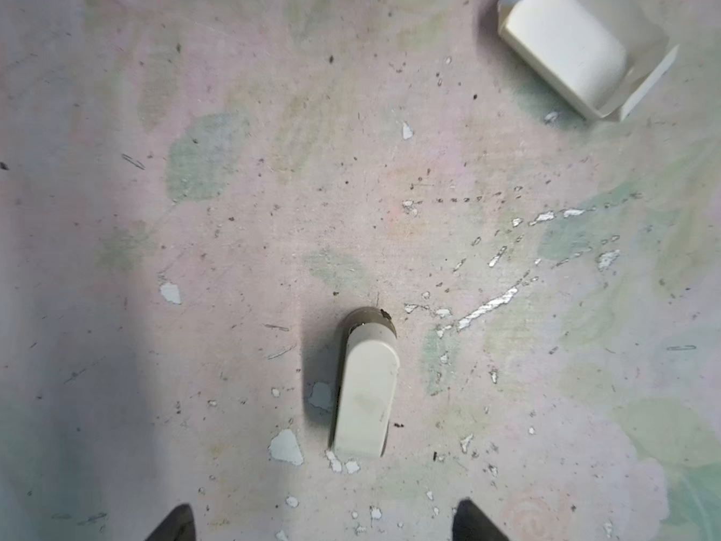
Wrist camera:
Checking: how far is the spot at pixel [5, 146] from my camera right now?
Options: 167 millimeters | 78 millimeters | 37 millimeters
167 millimeters
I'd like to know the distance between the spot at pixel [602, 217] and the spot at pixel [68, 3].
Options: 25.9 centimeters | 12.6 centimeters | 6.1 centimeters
25.9 centimeters
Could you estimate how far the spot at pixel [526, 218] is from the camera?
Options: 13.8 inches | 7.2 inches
7.2 inches
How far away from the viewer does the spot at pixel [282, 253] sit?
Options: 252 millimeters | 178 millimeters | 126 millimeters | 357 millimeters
178 millimeters
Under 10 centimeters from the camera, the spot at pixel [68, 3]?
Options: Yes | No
No
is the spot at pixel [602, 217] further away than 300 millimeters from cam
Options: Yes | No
No
